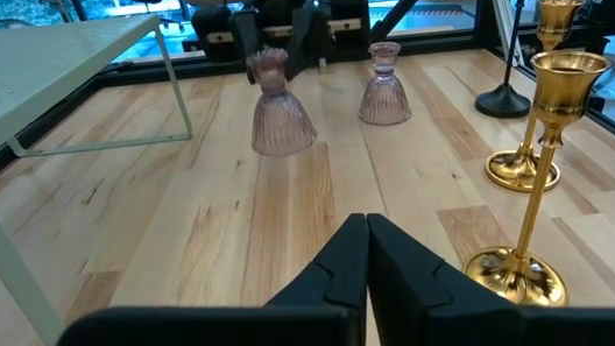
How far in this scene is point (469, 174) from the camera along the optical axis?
378 mm

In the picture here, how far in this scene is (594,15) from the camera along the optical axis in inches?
27.14

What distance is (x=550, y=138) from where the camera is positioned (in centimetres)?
18.7

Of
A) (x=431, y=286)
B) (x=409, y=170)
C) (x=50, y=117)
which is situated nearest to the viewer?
(x=431, y=286)

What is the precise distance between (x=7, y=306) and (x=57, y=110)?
0.41 m

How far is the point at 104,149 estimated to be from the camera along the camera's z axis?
0.52m

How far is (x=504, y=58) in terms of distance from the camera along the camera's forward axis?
0.65 m

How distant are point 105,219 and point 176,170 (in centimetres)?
9.4

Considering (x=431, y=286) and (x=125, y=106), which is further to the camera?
(x=125, y=106)

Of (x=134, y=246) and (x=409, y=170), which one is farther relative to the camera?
(x=409, y=170)

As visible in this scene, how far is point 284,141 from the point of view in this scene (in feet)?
1.40

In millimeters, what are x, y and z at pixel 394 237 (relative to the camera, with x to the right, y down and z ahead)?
(20, 15, 88)

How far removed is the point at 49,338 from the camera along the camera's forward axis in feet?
0.75

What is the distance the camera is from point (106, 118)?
0.61 m

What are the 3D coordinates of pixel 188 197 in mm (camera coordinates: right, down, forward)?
(-124, 25, 403)

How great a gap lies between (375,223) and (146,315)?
0.07m

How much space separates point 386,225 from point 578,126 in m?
0.46

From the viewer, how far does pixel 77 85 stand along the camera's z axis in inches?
10.97

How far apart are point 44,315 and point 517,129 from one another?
1.564 feet

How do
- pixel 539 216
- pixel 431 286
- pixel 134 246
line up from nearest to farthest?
pixel 431 286, pixel 539 216, pixel 134 246

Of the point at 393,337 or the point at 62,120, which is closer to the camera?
the point at 393,337

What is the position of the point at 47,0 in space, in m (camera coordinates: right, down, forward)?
(-2.637, -1.753, 3.961)

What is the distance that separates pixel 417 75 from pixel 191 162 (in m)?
0.39
